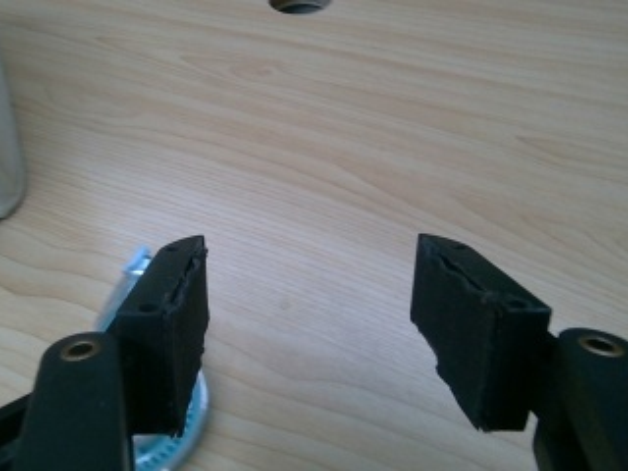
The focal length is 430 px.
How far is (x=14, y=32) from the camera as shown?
30.5 cm

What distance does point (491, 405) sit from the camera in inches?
3.05

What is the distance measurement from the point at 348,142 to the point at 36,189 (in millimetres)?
173

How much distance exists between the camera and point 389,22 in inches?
12.25

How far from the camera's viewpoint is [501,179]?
22.8 cm

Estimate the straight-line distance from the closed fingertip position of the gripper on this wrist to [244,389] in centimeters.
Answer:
7.8

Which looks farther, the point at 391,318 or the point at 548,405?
the point at 391,318

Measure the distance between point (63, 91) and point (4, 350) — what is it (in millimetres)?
177

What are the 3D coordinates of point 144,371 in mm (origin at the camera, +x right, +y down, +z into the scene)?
(-29, 23, 70)

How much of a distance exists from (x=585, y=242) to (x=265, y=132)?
16.9cm

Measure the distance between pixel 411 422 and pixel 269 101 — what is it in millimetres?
192

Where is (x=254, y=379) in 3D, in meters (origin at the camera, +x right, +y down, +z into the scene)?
(-0.024, 0.057, 0.166)

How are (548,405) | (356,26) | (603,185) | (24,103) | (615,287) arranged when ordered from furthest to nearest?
(356,26), (24,103), (603,185), (615,287), (548,405)

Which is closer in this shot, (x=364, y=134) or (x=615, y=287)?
(x=615, y=287)

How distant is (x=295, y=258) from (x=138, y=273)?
0.229 ft

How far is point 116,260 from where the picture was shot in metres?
0.20

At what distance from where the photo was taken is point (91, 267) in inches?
7.54

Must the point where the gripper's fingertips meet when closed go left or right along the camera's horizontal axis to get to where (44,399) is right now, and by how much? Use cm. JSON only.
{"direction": "left", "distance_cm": 3.4}

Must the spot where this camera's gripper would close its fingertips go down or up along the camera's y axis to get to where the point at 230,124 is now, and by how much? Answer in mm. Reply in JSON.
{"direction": "up", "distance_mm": 72}

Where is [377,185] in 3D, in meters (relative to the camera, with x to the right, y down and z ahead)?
(0.032, -0.026, 0.224)

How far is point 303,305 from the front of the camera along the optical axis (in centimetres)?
18.5

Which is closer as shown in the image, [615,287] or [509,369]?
[509,369]

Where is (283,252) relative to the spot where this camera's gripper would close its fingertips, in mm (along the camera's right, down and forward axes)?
(-13, 1, 87)

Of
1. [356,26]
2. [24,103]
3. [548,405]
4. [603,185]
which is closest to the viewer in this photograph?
[548,405]

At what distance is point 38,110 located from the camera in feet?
0.83

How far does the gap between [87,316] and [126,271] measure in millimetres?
27

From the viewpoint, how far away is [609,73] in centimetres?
27.9
